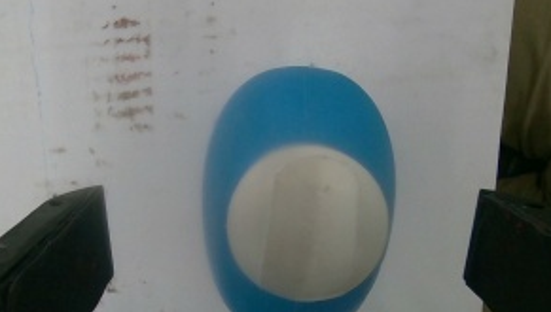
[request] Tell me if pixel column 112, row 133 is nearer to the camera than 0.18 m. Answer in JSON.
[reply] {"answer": false}
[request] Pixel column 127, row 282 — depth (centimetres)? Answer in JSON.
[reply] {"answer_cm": 27.2}
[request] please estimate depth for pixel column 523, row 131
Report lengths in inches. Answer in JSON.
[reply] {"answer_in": 15.9}
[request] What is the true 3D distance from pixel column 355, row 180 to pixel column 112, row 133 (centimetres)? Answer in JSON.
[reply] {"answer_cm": 22.4}
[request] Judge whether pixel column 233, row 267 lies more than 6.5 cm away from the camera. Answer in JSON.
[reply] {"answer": true}
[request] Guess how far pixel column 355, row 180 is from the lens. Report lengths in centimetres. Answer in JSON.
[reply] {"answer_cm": 7.3}
